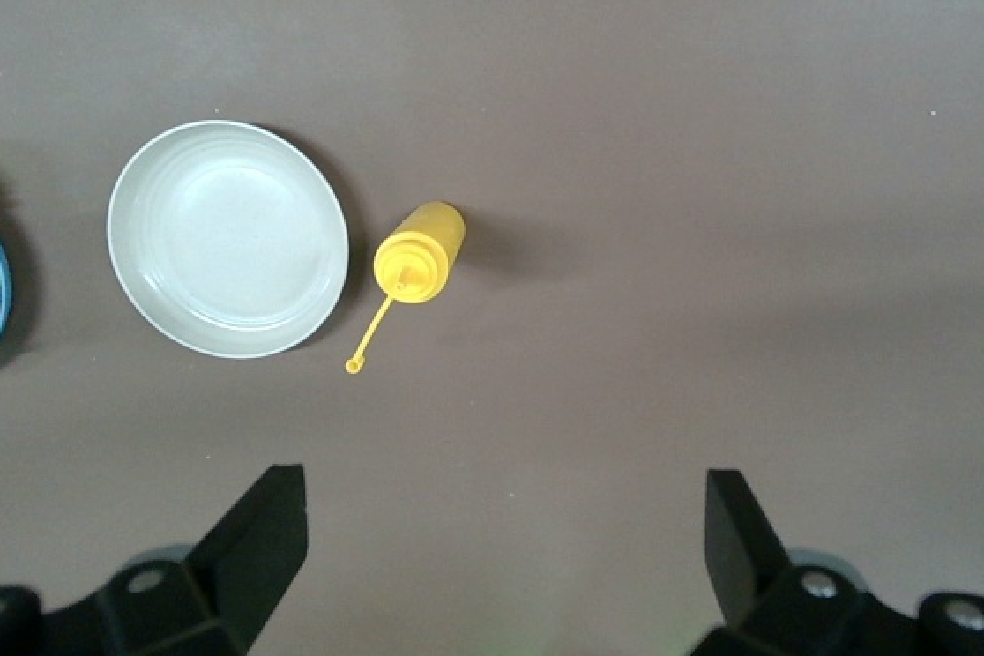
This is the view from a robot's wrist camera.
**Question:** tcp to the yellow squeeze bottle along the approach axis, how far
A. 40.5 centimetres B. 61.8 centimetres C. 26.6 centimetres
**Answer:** C. 26.6 centimetres

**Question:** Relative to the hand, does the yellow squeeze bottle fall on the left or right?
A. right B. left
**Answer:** B. left

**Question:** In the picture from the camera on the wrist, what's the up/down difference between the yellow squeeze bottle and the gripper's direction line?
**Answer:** up 1.2 centimetres

